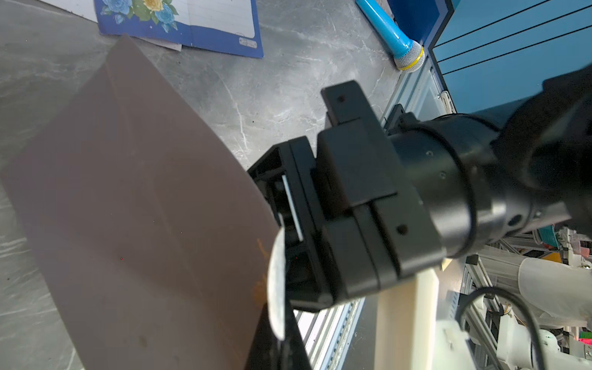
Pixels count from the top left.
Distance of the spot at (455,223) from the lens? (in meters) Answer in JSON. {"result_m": 0.110}
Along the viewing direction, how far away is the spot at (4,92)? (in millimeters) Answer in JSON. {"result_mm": 159}
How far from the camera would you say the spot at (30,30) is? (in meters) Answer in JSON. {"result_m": 0.167}
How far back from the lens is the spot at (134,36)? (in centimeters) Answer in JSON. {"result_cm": 21.1}
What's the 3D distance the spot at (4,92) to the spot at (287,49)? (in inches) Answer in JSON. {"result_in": 10.9}
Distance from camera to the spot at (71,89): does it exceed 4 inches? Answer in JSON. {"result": true}
